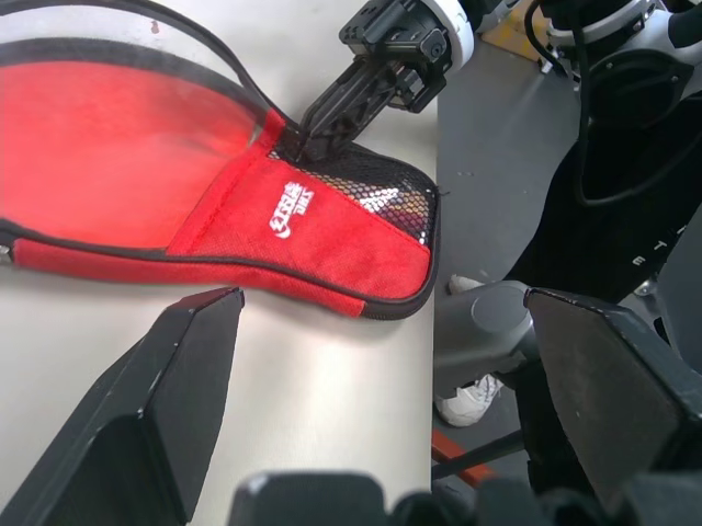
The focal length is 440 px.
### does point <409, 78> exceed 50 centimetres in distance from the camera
No.

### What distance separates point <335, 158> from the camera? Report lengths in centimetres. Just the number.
25.8

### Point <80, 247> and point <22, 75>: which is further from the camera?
point <22, 75>

